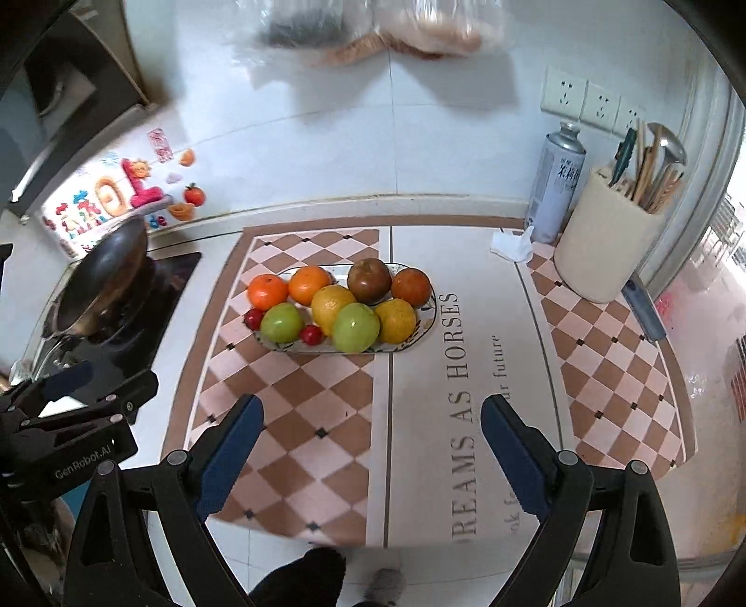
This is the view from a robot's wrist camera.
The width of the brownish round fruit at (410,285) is 5.4 cm.
